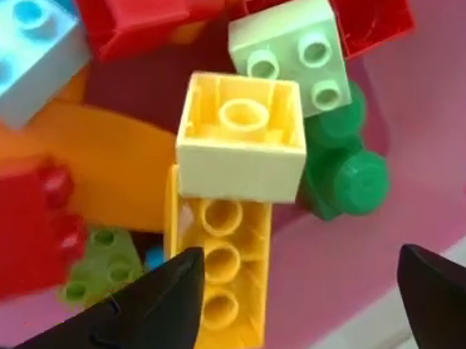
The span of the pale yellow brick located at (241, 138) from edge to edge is three centimetres.
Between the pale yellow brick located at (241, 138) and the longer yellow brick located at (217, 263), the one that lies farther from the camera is the longer yellow brick.
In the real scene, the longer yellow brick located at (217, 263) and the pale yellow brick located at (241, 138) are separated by five centimetres, point to point.
